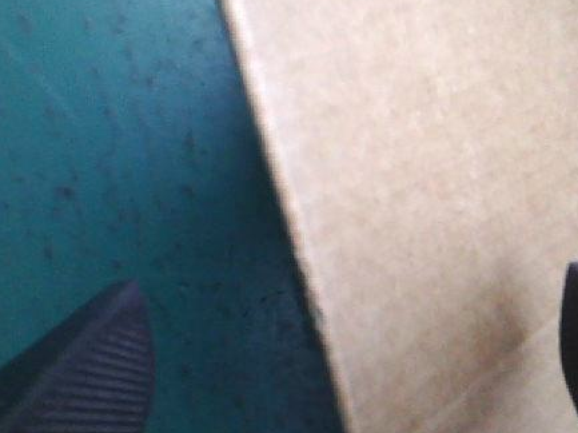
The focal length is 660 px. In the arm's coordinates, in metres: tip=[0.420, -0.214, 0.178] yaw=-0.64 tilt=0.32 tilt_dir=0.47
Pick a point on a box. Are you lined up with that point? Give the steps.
Box: pixel (507, 83)
Where the gripper would land: (355, 320)
Gap right in the picture: about 0.033 m
Gap up in the picture: about 0.042 m
Picture right, in the arm's axes = (cos(yaw), sin(yaw)) = (cos(-0.64), sin(-0.64)) = (0.802, -0.597)
Picture up, in the arm's axes = (-sin(yaw), cos(yaw)) = (0.597, 0.802)
Move = gap right * picture right + gap up * picture up = 0.033 * (0.802, -0.597) + 0.042 * (0.597, 0.802) = (0.052, 0.014) m
Target = tip + move = (0.420, -0.214) + (0.052, 0.014) = (0.472, -0.200) m
Length of the move = sqrt(0.052^2 + 0.014^2) = 0.054 m
Lined up (within 0.02 m)? 0.054 >= 0.02, so no
